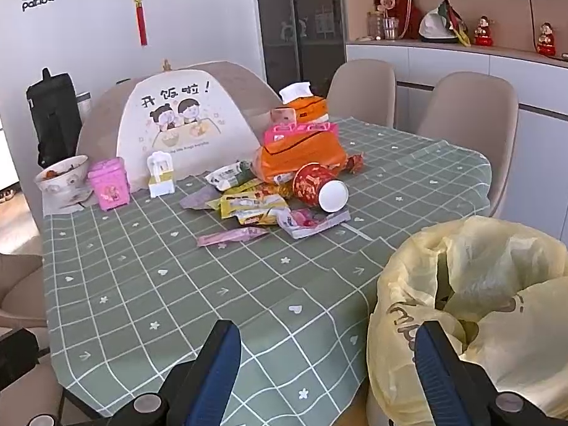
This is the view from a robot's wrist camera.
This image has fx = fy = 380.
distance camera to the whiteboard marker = No whiteboard marker visible.
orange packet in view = Yes.
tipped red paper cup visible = Yes.
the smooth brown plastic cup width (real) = Not in the image.
